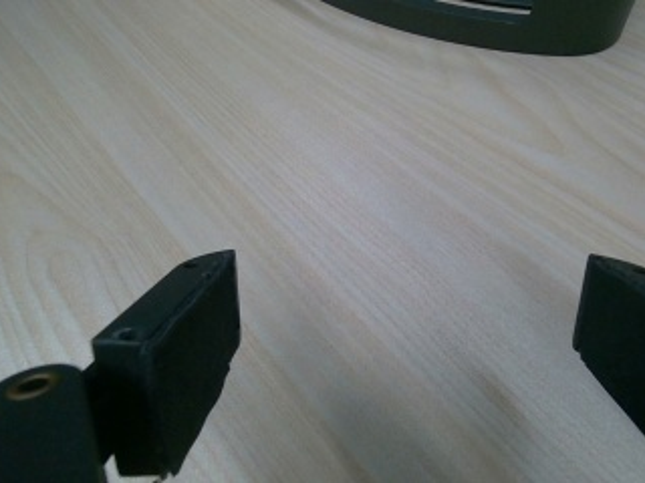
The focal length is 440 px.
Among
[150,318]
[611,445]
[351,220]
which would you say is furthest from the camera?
[351,220]

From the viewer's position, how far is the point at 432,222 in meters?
0.15

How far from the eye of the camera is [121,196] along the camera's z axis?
0.17 meters

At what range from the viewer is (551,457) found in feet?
0.36

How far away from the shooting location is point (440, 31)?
20.1 centimetres

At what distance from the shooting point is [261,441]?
0.401ft

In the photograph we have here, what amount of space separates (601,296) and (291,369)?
0.09 metres

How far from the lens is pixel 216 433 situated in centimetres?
12.5

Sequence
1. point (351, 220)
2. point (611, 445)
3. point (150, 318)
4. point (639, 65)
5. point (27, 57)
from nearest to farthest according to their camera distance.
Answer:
1. point (150, 318)
2. point (611, 445)
3. point (351, 220)
4. point (639, 65)
5. point (27, 57)

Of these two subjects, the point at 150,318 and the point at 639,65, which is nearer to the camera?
the point at 150,318

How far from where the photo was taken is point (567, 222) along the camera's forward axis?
147 millimetres

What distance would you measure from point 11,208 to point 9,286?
0.114 ft

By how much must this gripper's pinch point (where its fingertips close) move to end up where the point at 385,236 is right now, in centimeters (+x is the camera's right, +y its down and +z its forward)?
(0.3, -0.8, 4.0)

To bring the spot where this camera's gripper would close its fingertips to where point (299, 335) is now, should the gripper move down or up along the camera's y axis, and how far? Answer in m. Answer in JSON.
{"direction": "down", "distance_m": 0.023}

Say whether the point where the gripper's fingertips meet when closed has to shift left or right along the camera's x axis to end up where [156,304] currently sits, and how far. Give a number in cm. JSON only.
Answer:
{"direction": "left", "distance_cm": 4.6}

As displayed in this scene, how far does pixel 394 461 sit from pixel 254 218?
0.302ft

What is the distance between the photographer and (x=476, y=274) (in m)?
0.14

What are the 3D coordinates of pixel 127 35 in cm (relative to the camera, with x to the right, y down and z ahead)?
(-9.5, -10.2, 22.5)

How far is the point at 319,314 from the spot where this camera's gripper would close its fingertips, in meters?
0.04

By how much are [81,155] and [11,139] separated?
0.03 meters

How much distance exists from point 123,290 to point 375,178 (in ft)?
0.31

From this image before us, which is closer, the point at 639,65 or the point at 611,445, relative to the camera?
the point at 611,445

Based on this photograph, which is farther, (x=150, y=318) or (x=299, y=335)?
(x=299, y=335)

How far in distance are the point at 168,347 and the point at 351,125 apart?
134 millimetres

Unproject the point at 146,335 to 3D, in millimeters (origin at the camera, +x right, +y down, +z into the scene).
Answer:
(-25, 13, 65)

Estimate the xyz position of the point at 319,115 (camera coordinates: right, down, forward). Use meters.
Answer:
(-0.001, -0.053, 0.185)

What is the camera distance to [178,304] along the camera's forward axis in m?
0.07
